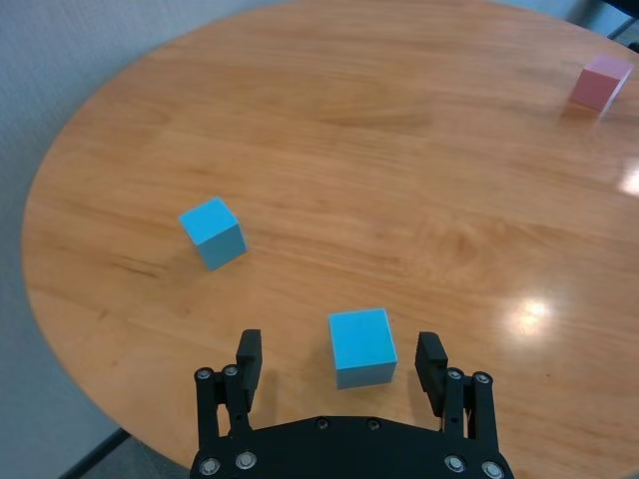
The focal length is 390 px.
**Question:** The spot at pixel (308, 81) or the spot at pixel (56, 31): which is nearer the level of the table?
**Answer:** It's the spot at pixel (308, 81).

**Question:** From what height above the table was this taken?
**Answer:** The camera is at 215 millimeters.

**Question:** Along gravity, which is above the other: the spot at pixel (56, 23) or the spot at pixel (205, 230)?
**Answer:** The spot at pixel (56, 23) is higher.

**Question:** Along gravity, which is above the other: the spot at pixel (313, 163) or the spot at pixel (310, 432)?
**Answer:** The spot at pixel (310, 432) is higher.

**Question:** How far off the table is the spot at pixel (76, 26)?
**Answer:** It's 48 millimeters up.

